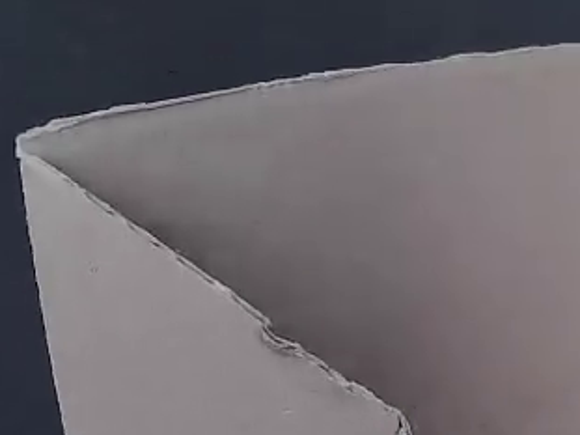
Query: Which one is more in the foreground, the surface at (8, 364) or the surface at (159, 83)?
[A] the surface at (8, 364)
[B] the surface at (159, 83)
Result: A
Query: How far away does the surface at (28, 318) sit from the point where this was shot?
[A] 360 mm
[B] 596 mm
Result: A
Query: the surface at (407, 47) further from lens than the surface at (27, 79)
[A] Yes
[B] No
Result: A
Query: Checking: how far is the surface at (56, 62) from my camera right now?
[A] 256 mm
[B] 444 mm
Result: B
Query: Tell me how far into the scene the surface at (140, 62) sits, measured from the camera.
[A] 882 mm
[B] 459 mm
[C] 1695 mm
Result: B
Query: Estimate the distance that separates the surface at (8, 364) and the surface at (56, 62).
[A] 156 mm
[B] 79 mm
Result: A
